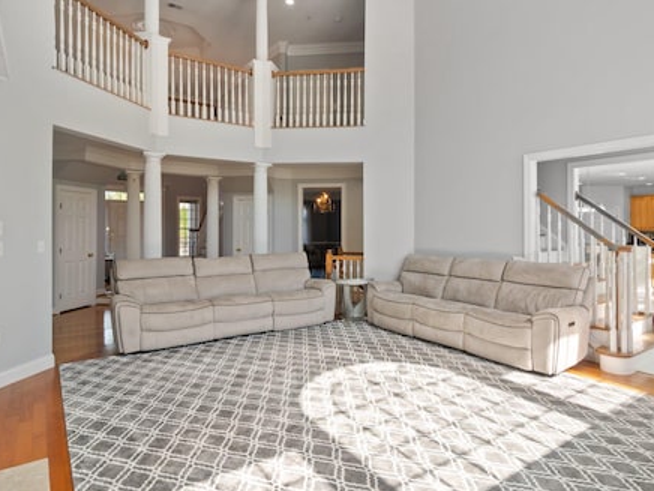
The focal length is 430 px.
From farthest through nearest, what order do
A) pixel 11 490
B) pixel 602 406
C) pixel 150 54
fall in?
1. pixel 150 54
2. pixel 602 406
3. pixel 11 490

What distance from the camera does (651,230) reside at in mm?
9937

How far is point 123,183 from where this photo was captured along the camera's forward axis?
31.1 ft

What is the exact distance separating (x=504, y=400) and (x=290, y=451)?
1662 millimetres

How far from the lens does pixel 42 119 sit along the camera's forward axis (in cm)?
423

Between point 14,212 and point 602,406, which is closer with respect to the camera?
point 602,406

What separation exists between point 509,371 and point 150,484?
2.93 metres

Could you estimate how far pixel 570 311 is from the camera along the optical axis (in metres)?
3.76

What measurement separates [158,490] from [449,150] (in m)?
5.00

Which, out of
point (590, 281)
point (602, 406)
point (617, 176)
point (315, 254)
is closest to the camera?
point (602, 406)

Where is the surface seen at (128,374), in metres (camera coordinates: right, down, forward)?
(-1.72, 1.12, 4.03)

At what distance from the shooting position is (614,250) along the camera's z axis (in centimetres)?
399

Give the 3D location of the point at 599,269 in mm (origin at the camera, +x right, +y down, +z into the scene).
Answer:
(3172, 276, 4726)

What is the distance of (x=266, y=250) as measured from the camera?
6811mm

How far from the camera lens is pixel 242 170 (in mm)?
8395

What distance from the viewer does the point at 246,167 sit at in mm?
8122

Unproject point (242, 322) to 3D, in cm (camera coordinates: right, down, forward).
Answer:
(-96, 87, 517)

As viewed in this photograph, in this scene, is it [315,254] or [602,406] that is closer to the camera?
[602,406]

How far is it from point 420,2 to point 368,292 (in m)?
4.34

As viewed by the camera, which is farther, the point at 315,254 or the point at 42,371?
the point at 315,254

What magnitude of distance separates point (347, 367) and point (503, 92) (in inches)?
146

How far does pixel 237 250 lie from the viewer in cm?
981

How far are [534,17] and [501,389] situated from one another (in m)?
4.02
